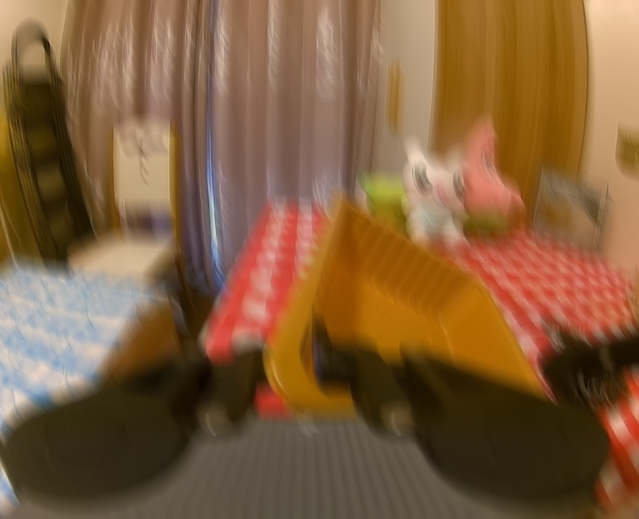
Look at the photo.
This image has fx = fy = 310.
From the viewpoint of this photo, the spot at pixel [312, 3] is 116.0 centimetres away.
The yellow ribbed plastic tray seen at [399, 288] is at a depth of 36.1 centimetres.
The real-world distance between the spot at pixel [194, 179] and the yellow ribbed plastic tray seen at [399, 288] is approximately 143.9 centimetres.
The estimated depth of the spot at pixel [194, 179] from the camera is 150.7 centimetres.
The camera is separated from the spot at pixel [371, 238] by 34.4 centimetres.
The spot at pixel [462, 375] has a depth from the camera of 7.9 centimetres.
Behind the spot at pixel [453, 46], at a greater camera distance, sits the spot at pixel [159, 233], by 107.6 centimetres.
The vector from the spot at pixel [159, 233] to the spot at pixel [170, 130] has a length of 66.6 centimetres.
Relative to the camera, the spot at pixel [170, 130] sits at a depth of 118.8 centimetres.
